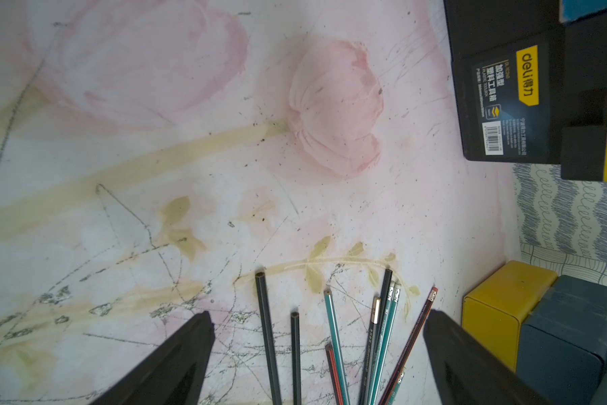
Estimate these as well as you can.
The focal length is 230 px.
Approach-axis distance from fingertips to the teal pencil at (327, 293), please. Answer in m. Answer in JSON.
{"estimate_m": 0.09}
